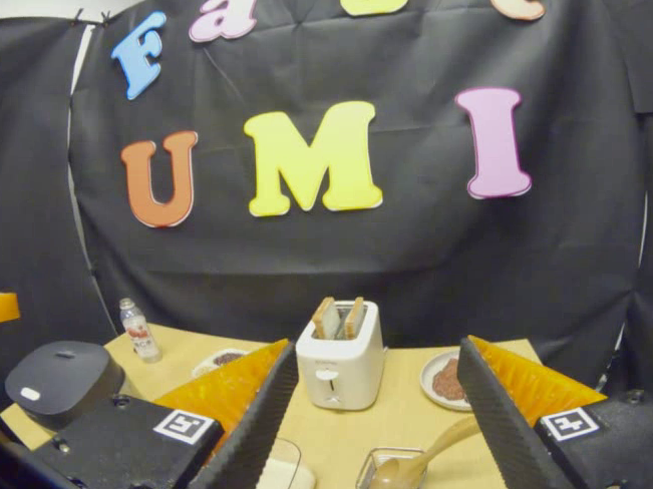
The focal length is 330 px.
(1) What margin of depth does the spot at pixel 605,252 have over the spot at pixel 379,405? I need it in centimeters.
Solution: approx. 13.6 centimeters
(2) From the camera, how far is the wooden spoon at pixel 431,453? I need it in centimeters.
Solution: approx. 26.8 centimeters
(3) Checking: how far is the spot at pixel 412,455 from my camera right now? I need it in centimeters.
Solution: approx. 37.5 centimeters
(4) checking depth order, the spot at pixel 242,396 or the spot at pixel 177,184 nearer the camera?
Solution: the spot at pixel 242,396
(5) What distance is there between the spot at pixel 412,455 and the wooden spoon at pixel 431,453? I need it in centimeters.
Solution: approx. 14.9 centimeters
